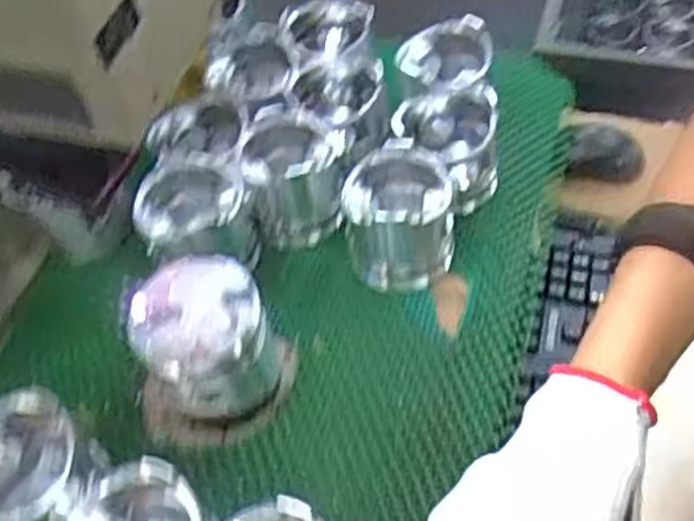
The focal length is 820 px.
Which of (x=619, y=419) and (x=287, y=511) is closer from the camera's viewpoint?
(x=619, y=419)

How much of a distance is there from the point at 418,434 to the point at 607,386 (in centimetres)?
30.3

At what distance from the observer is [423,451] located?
0.621 metres

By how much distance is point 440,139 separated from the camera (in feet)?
2.569

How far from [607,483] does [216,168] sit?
19.32 inches

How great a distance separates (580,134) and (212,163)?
0.389 metres

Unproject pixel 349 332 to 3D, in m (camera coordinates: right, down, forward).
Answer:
(0.003, 0.059, 0.689)

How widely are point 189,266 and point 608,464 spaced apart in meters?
0.378

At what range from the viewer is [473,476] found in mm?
367

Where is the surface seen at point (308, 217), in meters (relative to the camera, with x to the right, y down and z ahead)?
(-0.034, -0.040, 0.745)

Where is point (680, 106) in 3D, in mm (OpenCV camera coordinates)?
(469, -217, 1121)

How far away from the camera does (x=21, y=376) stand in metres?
0.755

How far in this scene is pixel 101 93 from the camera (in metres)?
0.342

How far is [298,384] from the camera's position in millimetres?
668

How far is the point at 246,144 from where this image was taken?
744 millimetres

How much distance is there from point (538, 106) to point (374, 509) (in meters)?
0.454

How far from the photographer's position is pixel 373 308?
70.0 centimetres

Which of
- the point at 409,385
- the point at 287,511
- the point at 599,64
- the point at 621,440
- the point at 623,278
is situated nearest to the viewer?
the point at 621,440

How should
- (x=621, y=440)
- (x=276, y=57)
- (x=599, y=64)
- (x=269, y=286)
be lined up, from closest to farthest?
(x=621, y=440), (x=269, y=286), (x=276, y=57), (x=599, y=64)

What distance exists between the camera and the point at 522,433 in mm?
360

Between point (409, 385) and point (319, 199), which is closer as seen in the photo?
point (409, 385)

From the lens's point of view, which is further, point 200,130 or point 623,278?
point 200,130

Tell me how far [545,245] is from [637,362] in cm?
41.1
